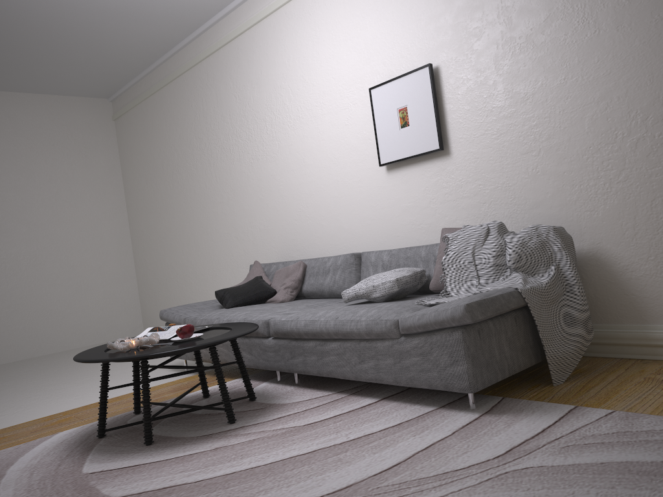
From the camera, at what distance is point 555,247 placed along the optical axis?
2996 millimetres

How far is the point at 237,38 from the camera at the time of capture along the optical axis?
5.44m

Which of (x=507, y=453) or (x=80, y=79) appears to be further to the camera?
(x=80, y=79)

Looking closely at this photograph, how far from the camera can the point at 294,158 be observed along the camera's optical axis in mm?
5008

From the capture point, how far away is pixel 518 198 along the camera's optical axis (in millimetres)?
3465

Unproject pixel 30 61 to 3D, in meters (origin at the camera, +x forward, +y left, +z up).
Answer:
(6.08, 3.43, 1.99)

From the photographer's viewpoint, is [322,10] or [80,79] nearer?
[322,10]

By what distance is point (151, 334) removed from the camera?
304 centimetres

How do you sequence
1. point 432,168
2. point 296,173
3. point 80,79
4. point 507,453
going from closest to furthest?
point 507,453
point 432,168
point 296,173
point 80,79

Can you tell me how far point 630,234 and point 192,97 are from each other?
4754 millimetres

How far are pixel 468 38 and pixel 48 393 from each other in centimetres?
401

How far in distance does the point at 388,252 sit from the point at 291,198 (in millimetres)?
1523

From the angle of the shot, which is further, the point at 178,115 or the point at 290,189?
the point at 178,115

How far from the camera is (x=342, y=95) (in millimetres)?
4482

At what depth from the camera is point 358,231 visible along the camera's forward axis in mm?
4518

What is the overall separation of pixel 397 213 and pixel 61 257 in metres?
4.98

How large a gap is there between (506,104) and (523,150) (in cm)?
30

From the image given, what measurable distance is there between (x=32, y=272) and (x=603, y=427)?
6.81m

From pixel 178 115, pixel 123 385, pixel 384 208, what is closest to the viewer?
pixel 123 385

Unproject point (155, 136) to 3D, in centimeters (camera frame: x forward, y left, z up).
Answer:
(692, 241, 136)

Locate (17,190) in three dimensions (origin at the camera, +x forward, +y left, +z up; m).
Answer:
(6.90, 4.06, 0.70)

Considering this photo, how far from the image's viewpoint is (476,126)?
3.63m

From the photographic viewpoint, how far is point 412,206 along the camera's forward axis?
4081mm
